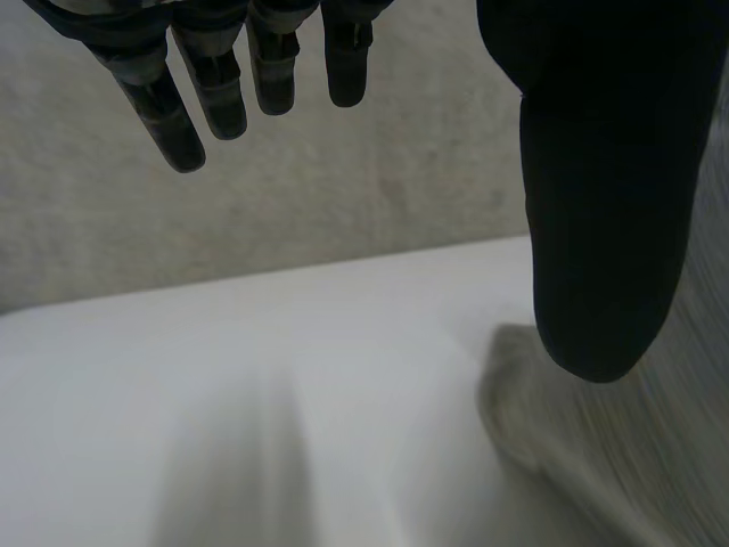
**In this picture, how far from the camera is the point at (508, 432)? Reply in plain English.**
I'd say 30.5 cm.

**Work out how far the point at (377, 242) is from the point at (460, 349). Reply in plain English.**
It comes to 33.4 cm.

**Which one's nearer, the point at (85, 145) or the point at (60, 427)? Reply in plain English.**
The point at (60, 427).

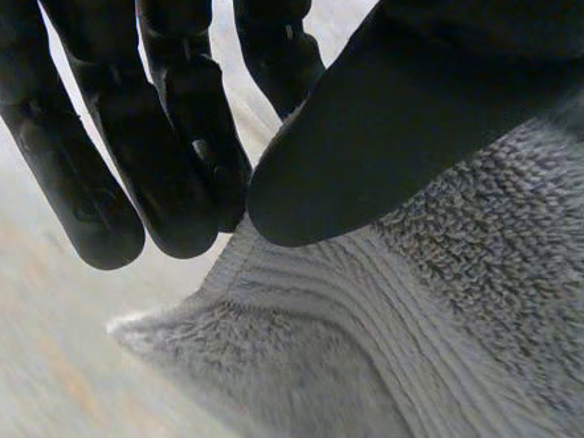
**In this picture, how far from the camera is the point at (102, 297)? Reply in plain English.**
I'd say 55.9 cm.

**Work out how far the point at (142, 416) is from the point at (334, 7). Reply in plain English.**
It comes to 57.0 cm.

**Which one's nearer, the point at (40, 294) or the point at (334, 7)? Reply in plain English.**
The point at (40, 294).

